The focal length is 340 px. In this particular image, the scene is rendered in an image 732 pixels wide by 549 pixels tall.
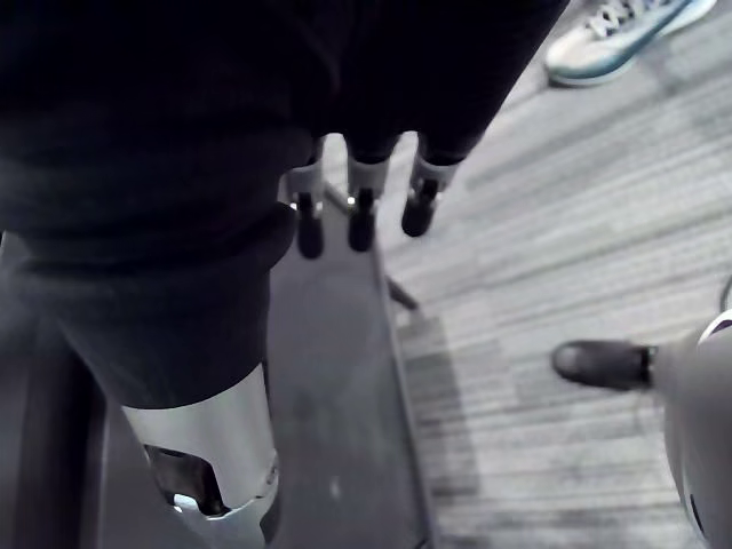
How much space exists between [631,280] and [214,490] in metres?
0.64

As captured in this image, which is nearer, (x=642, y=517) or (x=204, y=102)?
(x=204, y=102)

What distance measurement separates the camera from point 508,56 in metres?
0.07

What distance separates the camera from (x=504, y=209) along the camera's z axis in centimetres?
64.0

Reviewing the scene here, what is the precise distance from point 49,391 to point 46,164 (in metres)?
0.16

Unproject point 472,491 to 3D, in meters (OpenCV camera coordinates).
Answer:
(0.189, 0.332, 0.566)

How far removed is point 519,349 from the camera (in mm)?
575

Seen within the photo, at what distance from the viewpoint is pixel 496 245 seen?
0.63 metres

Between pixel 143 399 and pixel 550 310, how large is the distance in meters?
0.62

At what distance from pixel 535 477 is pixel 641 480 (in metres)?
0.13

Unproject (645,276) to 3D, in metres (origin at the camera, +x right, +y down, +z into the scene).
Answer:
(0.432, -0.017, 0.520)

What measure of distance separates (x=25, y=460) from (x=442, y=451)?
0.58 metres

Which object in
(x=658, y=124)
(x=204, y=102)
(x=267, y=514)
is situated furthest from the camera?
(x=658, y=124)

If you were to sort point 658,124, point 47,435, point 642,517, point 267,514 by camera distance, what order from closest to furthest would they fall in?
point 267,514 < point 47,435 < point 642,517 < point 658,124

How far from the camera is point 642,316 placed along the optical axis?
0.51 m

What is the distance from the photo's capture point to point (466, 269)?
65.1 centimetres

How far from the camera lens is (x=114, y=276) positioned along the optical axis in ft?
0.16

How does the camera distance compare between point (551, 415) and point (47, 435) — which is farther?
point (551, 415)

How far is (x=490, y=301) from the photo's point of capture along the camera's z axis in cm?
61.7

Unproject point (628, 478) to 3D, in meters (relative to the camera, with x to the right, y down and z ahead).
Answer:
(0.376, 0.265, 0.479)

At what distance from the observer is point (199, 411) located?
6.4 centimetres

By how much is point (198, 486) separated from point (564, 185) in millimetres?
692

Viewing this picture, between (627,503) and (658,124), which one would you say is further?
(658,124)
